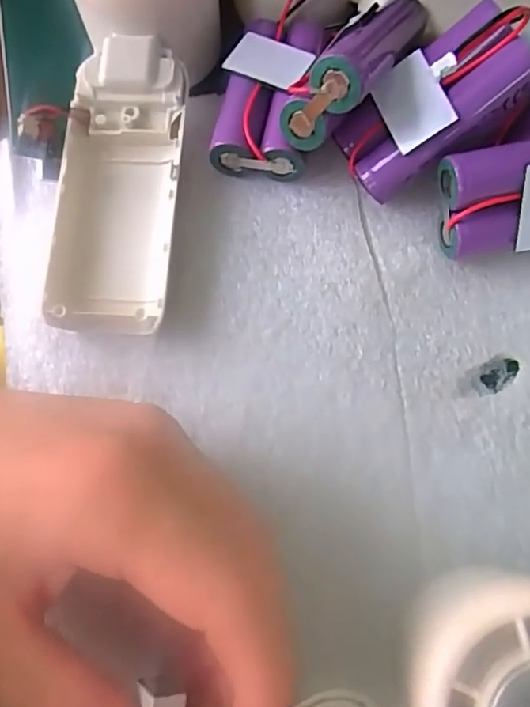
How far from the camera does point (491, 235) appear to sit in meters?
0.195

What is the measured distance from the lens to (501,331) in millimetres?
201

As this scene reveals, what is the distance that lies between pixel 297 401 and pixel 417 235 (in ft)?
0.248

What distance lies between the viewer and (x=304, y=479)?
187 mm

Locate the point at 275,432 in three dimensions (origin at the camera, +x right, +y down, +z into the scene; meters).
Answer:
(0.004, 0.026, 0.192)

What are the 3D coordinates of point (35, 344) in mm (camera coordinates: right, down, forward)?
(-83, -3, 208)

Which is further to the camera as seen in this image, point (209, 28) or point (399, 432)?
point (209, 28)

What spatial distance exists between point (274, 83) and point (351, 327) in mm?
95

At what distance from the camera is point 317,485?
18.7cm

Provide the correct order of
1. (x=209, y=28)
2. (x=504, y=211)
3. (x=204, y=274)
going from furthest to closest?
(x=209, y=28), (x=204, y=274), (x=504, y=211)

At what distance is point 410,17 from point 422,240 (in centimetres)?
8.1

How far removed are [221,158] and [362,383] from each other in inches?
3.77

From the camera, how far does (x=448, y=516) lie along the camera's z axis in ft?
0.598

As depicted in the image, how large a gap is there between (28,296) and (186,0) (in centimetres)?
12.8

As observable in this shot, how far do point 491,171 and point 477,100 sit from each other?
24 millimetres

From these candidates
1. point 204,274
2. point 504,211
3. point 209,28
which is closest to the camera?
point 504,211

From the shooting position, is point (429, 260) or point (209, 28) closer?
point (429, 260)

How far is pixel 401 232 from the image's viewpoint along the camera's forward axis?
0.687 feet

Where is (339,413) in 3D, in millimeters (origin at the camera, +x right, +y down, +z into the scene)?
(25, 20, 194)

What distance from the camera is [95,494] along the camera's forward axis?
4.82 inches

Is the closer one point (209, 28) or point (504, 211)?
point (504, 211)

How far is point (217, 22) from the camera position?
237 millimetres

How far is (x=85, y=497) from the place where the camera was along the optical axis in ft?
0.402
